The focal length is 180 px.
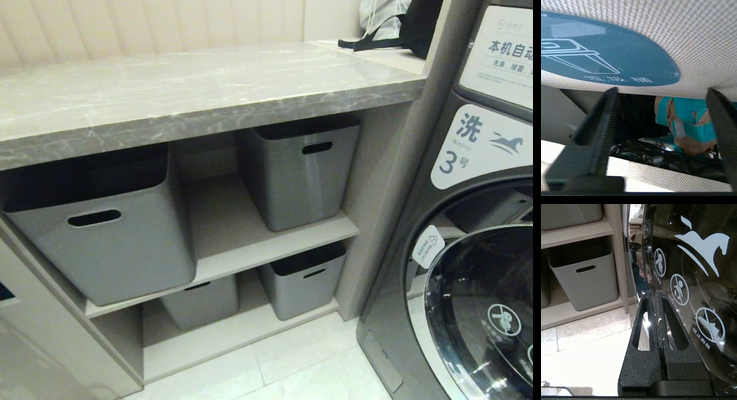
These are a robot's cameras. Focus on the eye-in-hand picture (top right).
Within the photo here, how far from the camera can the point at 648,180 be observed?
0.152 m

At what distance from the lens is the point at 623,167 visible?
165 mm

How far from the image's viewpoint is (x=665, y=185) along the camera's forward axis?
14.5 centimetres

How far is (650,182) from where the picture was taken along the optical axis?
0.493 feet
